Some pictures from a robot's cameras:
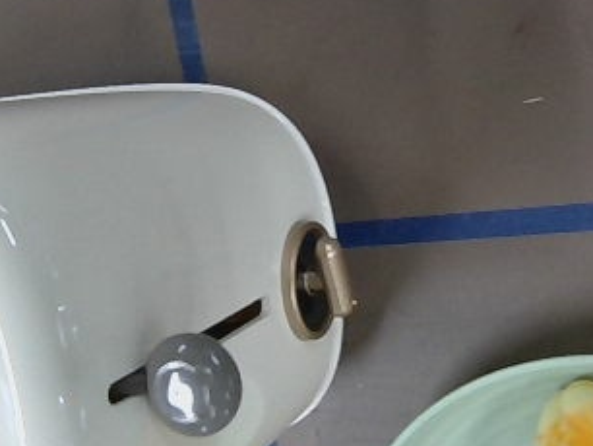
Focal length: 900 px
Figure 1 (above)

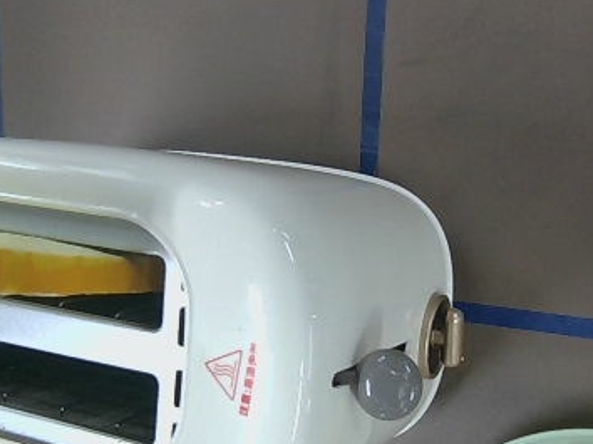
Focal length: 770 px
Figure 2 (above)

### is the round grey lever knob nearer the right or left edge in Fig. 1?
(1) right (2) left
2

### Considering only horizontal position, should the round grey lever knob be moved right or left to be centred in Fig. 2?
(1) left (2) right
1

